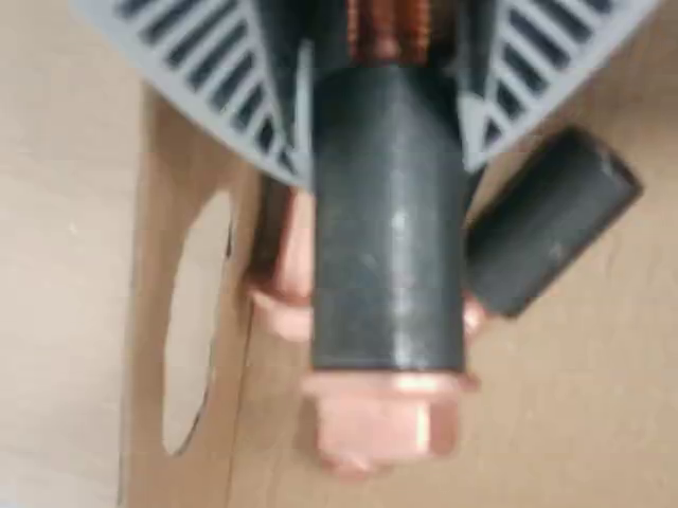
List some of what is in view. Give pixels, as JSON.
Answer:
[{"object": "black sleeve", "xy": [387, 221]}, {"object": "box floor", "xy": [573, 424]}]

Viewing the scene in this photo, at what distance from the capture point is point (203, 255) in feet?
0.591
